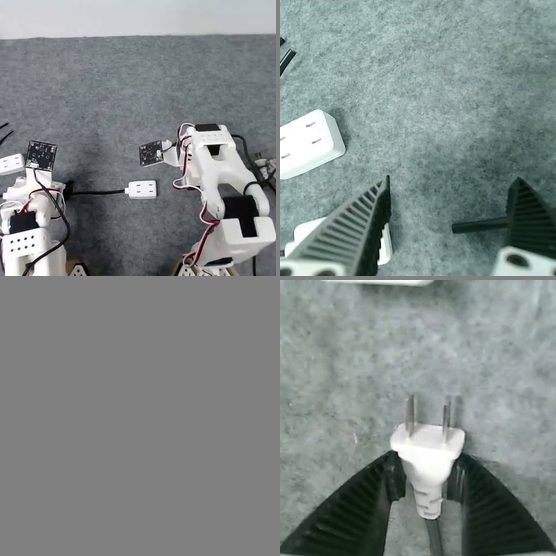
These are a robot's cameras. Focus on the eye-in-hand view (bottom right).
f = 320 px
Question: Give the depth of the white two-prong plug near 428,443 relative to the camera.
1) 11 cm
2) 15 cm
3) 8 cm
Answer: 1)

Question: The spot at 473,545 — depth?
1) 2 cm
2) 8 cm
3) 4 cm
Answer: 2)

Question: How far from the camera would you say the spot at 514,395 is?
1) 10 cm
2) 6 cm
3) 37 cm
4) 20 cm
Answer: 1)

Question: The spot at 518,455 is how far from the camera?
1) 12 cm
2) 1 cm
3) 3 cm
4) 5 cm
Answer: 1)

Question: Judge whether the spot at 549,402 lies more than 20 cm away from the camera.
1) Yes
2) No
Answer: 2)

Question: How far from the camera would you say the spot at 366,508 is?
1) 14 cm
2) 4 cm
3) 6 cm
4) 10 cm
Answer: 4)

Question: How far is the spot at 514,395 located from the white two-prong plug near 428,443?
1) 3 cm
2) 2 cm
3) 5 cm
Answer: 1)

